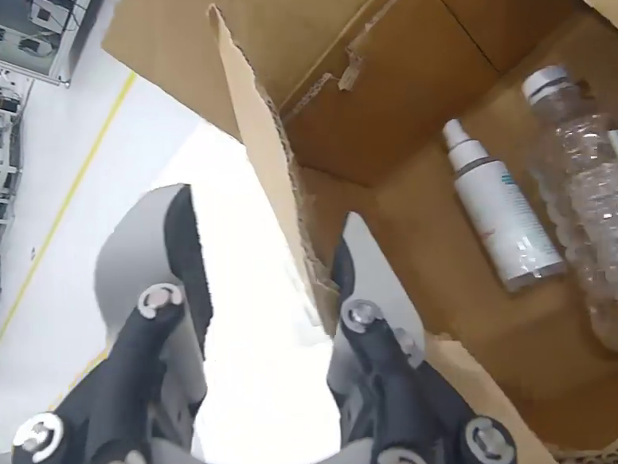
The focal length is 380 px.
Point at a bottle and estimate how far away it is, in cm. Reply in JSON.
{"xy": [521, 250], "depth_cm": 25.3}
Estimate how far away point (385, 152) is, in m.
0.33
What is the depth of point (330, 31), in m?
0.24
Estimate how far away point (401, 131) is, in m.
0.32
